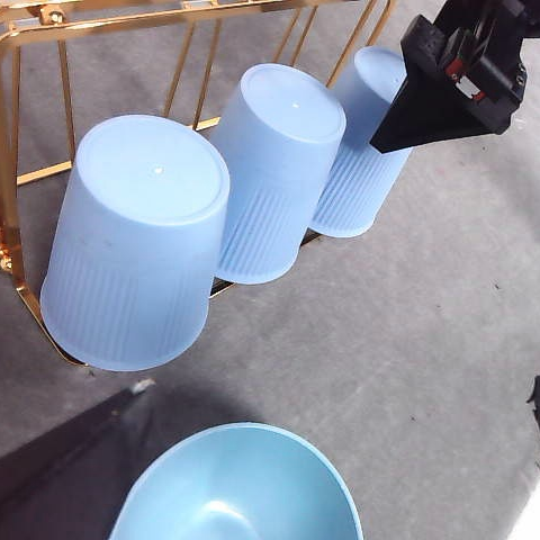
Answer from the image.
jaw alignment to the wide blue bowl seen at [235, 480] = left 6 cm and down 13 cm
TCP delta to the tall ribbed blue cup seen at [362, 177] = right 1 cm, up 1 cm and forward 23 cm
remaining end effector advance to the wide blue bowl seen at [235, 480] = 12 cm
